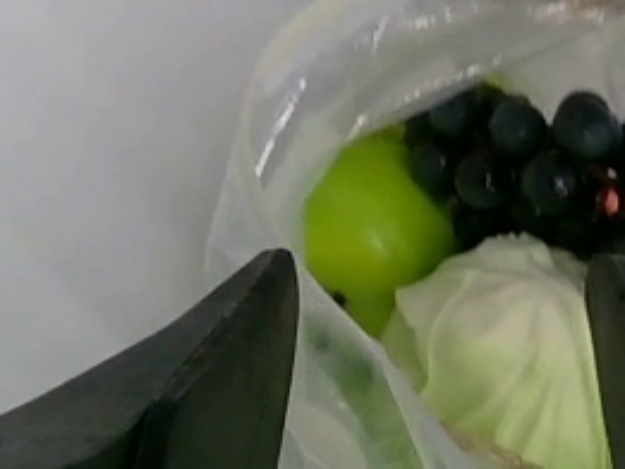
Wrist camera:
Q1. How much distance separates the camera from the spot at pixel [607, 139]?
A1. 10.7 in

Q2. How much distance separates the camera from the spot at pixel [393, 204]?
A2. 12.5 in

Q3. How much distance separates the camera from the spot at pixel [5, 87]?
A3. 16.8 in

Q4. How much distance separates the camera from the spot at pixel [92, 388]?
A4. 3.8 in

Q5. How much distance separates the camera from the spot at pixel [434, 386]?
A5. 10.7 in

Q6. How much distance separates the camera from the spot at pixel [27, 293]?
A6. 16.4 in

